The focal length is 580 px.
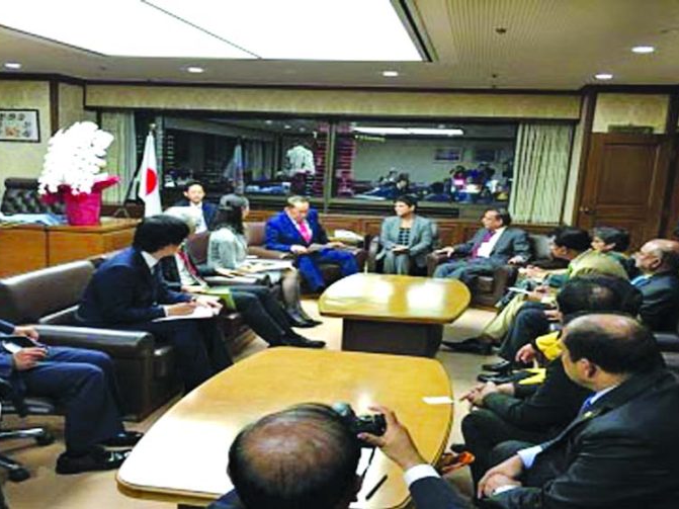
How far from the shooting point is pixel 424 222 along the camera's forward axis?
5.84m

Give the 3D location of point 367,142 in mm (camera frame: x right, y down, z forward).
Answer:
(381, -1511, 7826)

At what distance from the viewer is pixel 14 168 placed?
24.8 feet

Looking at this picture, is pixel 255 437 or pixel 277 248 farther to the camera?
pixel 277 248

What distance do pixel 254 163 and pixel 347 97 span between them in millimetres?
1772

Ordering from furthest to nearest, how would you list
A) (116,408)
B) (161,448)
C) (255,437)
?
(116,408) → (161,448) → (255,437)

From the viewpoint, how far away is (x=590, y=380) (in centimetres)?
151

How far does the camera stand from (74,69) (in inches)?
264

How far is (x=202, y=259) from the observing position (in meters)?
4.64

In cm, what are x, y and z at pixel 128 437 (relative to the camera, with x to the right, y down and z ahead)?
(-95, 83, 263)

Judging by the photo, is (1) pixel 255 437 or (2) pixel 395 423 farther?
(2) pixel 395 423

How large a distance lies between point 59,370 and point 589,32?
3.77 meters

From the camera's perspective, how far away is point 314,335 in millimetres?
4525

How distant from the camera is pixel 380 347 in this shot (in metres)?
3.52

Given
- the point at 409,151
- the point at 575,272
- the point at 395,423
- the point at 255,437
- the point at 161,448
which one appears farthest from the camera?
the point at 409,151

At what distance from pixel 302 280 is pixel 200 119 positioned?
3668 millimetres

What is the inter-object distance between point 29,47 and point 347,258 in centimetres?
354

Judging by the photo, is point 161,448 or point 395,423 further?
point 161,448

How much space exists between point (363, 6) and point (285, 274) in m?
2.04

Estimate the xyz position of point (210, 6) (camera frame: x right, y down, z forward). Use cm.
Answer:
(-85, -164, 385)

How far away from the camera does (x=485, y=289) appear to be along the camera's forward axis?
17.7ft

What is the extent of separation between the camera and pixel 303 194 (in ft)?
26.3

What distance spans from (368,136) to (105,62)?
11.0ft
